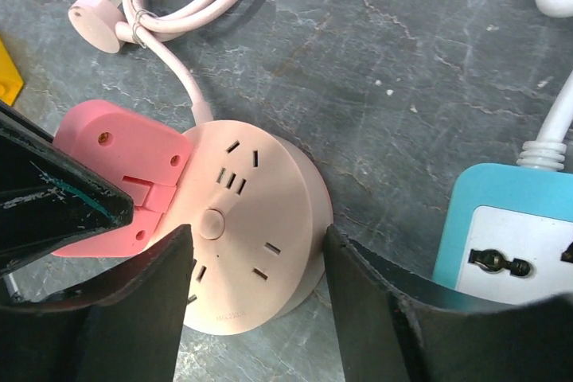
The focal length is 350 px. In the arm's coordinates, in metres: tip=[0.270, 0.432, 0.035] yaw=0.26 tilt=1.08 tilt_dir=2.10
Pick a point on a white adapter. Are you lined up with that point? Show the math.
White adapter: pixel (252, 203)
Going straight down, the gripper lands at: (258, 230)
Gap right in the picture ≈ -0.002 m
Gap up in the picture ≈ 0.012 m
Picture right, in the arm's axes = (cos(yaw), sin(yaw)) = (cos(0.26), sin(0.26)) = (0.966, 0.257)
Picture up, in the arm's axes = (-sin(yaw), cos(yaw)) = (-0.257, 0.966)
Move = gap right × picture right + gap up × picture up = -0.002 × (0.966, 0.257) + 0.012 × (-0.257, 0.966) = (-0.005, 0.011) m
New position = tip + move = (0.270, 0.432) + (-0.005, 0.011) = (0.265, 0.443) m
Distance to move = √((-0.005)² + 0.011²) = 0.012 m
Lined up (within 0.02 m)? 0.012 < 0.02, so yes
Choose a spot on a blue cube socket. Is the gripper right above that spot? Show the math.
Blue cube socket: pixel (547, 194)
Going straight down, the gripper lands at: (258, 230)
Gap right in the picture ≈ 0.100 m
Gap up in the picture ≈ 0.010 m
Picture right, in the arm's axes = (cos(yaw), sin(yaw)) = (cos(0.26), sin(0.26)) = (0.966, 0.257)
Picture up, in the arm's axes = (-sin(yaw), cos(yaw)) = (-0.257, 0.966)
Move = gap right × picture right + gap up × picture up = 0.100 × (0.966, 0.257) + 0.010 × (-0.257, 0.966) = (0.094, 0.035) m
New position = tip + move = (0.270, 0.432) + (0.094, 0.035) = (0.364, 0.467) m
Distance to move = √(0.094² + 0.035²) = 0.100 m
Lined up (within 0.02 m)? 0.100 ≥ 0.02, so no
